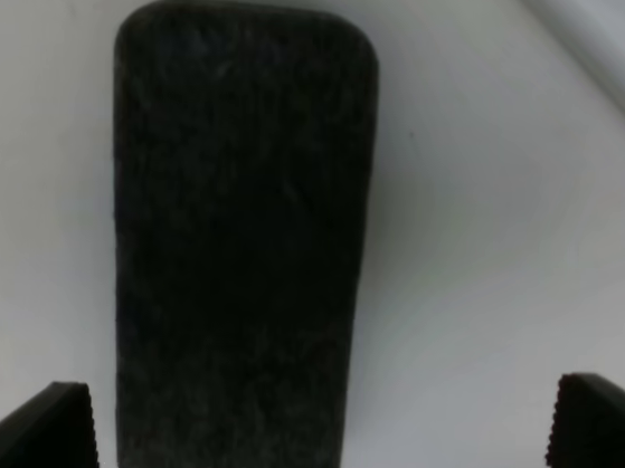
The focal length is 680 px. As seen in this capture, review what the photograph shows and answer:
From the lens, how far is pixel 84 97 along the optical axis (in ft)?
0.495

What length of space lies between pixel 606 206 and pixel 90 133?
12.2 cm

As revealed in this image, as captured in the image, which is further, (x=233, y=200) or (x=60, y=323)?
(x=60, y=323)

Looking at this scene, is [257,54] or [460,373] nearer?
[257,54]

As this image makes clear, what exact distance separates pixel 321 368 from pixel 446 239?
0.145 feet

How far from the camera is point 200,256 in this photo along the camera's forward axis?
0.140 meters

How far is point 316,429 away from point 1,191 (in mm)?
91

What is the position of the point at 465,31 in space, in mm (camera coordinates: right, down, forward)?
(33, -44, 150)

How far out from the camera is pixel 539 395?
18.2 centimetres

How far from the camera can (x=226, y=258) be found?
14.0cm

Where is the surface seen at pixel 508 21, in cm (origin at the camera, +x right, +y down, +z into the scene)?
(4.2, -4.6, 14.9)

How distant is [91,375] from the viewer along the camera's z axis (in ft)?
0.571

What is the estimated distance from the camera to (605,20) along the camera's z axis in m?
0.139

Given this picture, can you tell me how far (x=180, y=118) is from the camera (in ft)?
0.428

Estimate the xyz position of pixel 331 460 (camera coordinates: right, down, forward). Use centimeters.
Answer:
(0.4, 5.3, 16.1)

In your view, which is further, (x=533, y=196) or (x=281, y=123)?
(x=533, y=196)

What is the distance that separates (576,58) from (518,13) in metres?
0.016

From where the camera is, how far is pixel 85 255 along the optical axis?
162 millimetres

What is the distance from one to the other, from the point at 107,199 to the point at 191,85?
1.72 inches

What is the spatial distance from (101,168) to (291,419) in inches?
2.84

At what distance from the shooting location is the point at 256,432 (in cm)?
15.6
